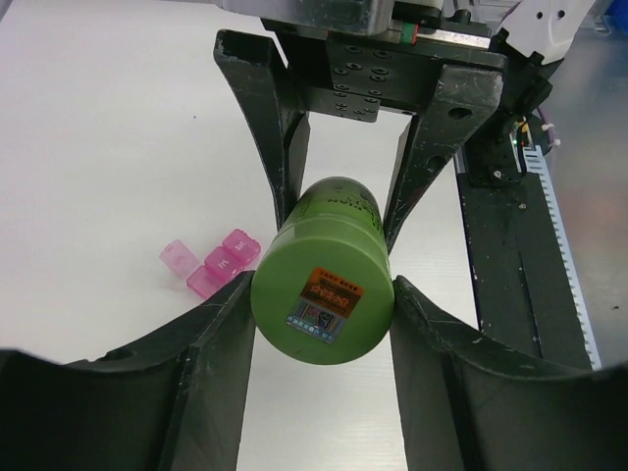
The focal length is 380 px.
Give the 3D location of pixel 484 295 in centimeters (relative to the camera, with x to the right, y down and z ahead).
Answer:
(19.4, 7.0, 44.9)

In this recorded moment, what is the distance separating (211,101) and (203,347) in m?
0.54

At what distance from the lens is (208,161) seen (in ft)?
1.68

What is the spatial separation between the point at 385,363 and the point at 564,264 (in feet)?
0.86

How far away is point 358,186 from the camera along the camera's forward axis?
20.2 centimetres

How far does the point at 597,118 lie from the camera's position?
1.922 feet

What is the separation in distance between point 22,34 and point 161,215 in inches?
16.55

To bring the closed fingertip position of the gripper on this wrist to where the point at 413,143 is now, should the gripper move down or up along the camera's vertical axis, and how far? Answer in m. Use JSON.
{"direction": "up", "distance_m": 0.057}

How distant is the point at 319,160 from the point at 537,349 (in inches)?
13.76

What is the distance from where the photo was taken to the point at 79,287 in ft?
1.41

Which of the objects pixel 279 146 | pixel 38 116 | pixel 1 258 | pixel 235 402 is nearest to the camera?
pixel 235 402

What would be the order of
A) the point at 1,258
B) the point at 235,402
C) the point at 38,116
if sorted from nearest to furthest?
the point at 235,402 < the point at 1,258 < the point at 38,116

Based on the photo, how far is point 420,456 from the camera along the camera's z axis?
0.10 m

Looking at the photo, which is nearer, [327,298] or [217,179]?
[327,298]

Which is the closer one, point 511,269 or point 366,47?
point 366,47

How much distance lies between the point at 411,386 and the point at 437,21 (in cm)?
11.5

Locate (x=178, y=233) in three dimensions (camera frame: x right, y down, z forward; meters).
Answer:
(-0.171, -0.004, 0.464)

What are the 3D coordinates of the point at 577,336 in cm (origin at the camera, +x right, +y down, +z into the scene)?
(29.4, 11.4, 43.1)

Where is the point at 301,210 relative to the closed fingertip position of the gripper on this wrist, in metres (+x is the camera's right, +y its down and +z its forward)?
(-0.008, -0.030, 0.014)

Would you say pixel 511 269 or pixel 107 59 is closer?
pixel 511 269

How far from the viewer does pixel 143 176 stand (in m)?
0.50

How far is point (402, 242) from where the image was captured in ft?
1.56

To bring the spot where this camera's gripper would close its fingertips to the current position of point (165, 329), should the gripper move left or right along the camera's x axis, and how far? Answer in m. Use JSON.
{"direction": "left", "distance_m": 0.038}

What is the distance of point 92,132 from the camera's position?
1.720 feet

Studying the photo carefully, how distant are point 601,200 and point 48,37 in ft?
2.82

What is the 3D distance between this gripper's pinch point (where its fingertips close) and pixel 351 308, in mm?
25

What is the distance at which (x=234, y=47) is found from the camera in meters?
0.13
